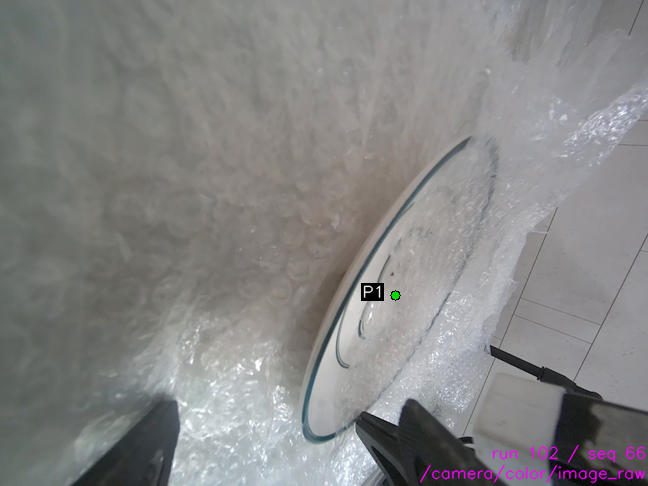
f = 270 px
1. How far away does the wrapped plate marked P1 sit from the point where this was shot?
Along the camera's viewing axis, the wrapped plate marked P1 is 17 cm out.
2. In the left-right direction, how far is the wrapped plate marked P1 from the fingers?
The sideways correction needed to align the end effector with the wrapped plate marked P1 is 6 cm right.
